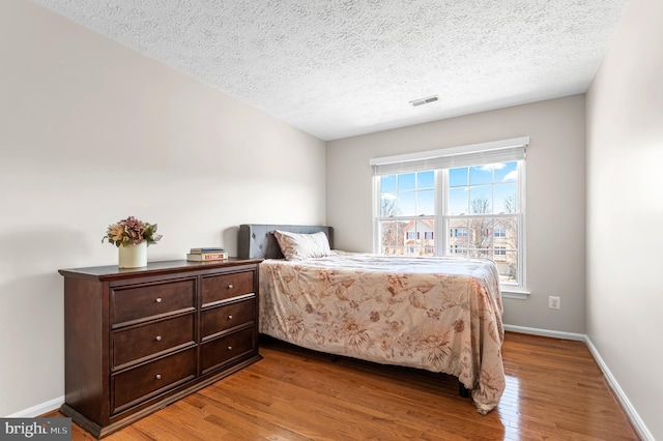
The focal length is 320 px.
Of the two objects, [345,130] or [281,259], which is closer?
[281,259]

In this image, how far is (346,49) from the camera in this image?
7.61 feet

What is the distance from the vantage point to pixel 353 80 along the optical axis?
280 cm

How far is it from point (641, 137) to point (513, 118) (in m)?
1.84

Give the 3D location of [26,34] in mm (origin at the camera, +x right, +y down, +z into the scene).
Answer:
(-1746, -1064, 1823)

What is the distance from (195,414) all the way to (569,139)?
3.89 m

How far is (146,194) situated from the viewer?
242cm

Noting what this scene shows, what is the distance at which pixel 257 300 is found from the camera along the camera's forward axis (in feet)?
8.71

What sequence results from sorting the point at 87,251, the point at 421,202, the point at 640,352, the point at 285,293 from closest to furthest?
the point at 640,352 < the point at 87,251 < the point at 285,293 < the point at 421,202

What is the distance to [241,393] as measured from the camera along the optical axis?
2.07m

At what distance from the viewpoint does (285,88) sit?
9.73ft

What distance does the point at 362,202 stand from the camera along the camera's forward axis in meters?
4.35

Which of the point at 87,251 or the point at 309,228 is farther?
the point at 309,228

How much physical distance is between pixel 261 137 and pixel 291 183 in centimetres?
71

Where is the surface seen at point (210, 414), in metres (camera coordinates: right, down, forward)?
(-0.69, 1.11, 1.83)

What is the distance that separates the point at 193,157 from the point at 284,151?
4.24 ft

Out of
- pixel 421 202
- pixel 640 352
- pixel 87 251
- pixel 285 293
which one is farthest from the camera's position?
pixel 421 202

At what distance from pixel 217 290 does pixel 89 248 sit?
0.84 metres

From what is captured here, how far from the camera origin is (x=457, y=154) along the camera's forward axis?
366cm

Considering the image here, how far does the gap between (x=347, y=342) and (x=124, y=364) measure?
4.77 ft

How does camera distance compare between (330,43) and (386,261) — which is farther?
(386,261)

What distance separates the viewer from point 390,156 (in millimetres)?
4129

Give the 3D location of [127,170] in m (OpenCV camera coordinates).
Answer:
(-1.47, -0.36, 2.30)
